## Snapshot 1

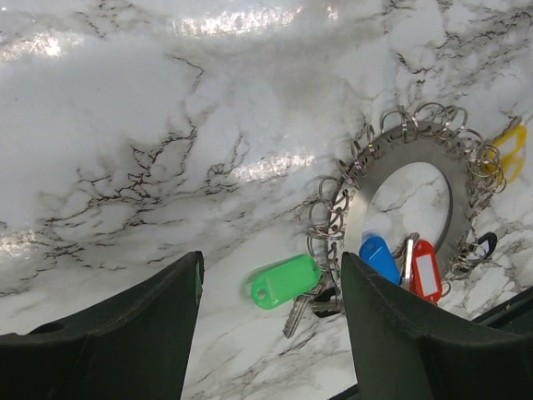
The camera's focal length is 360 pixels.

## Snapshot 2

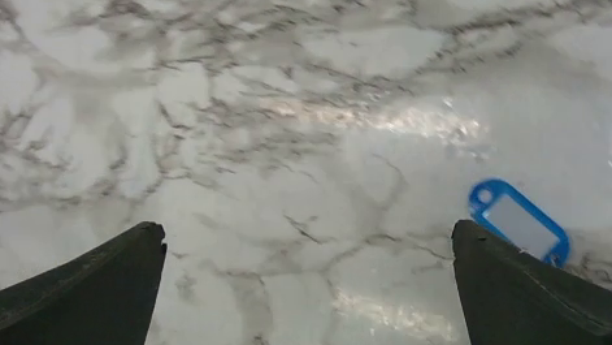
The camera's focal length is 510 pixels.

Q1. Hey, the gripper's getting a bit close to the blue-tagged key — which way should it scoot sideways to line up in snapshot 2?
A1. right

